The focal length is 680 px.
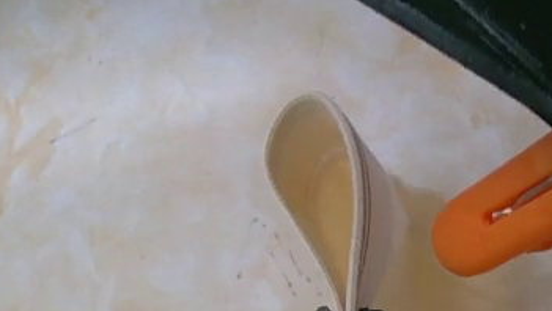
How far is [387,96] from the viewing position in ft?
0.87

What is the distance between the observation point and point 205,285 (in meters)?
0.24

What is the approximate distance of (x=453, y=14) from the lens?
9.2cm

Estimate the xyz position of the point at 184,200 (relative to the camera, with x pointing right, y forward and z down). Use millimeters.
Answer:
(-33, 262, 17)

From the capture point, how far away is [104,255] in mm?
258

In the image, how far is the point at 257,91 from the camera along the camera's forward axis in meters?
0.28

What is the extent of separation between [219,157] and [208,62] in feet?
0.15

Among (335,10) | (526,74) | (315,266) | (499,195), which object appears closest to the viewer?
(526,74)

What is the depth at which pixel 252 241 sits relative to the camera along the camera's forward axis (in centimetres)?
24.7

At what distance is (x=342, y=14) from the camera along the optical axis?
287 millimetres

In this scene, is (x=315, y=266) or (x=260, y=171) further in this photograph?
(x=260, y=171)

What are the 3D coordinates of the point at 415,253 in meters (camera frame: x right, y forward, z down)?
(0.048, 0.229, 0.034)

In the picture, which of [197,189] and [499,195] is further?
[197,189]

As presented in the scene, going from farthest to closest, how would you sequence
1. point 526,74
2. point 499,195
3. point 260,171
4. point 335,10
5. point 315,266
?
point 335,10 → point 260,171 → point 315,266 → point 499,195 → point 526,74

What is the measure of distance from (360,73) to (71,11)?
0.438ft

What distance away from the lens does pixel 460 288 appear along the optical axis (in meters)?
0.22

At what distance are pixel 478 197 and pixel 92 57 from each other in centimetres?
22.6

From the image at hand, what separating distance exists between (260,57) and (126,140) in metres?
0.06

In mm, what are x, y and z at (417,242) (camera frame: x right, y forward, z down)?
(49, 231, 30)

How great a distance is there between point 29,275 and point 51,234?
17 millimetres

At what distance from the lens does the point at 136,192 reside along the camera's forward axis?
0.27m

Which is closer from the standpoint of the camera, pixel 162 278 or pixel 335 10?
pixel 162 278

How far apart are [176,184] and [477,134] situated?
0.375ft
